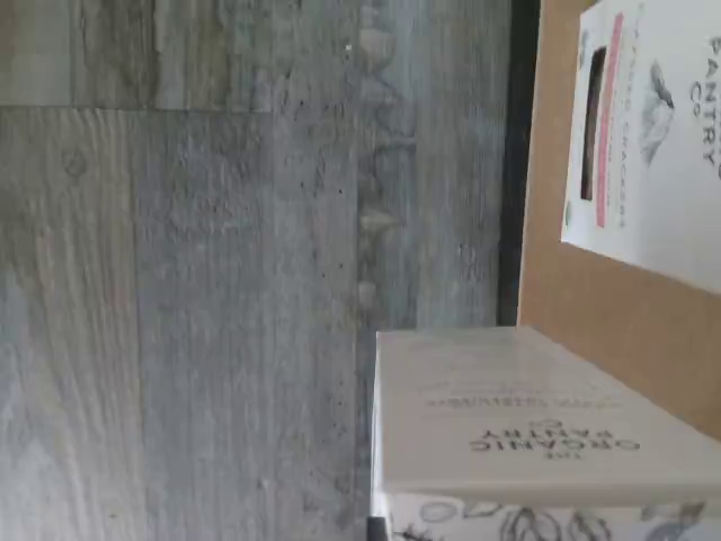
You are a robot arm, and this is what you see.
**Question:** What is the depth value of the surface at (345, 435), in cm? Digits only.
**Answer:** 46.7

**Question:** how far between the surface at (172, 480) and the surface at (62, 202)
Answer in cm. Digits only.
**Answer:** 19.8

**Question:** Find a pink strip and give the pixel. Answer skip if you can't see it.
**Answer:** (610, 124)

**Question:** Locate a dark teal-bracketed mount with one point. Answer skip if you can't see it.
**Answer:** skip

